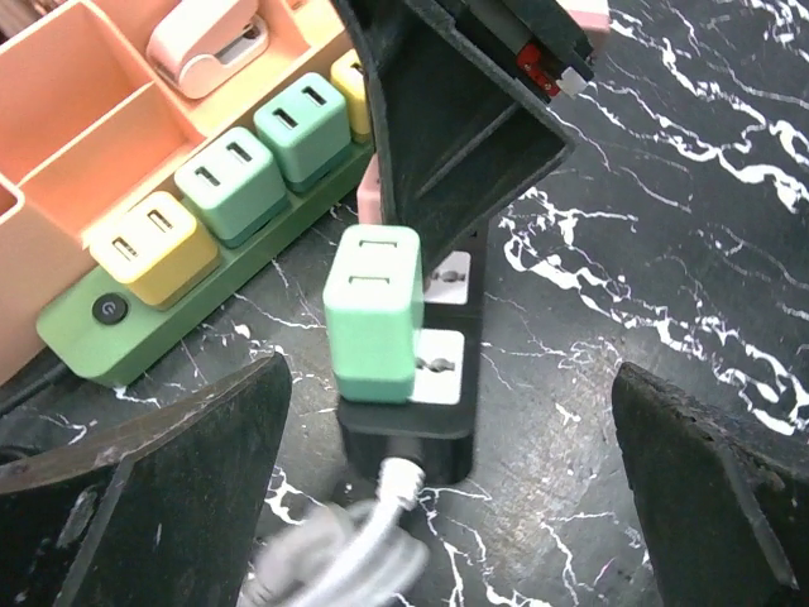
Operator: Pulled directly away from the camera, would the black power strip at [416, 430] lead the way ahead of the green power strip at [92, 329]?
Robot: No.
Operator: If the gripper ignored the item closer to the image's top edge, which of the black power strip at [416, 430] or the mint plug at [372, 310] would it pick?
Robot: The black power strip.
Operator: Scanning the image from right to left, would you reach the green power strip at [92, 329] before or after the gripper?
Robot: After.
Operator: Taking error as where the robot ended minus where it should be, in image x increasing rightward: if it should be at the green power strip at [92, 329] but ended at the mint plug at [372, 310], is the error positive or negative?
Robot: Positive.
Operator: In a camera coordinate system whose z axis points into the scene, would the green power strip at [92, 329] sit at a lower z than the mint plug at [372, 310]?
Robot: No.
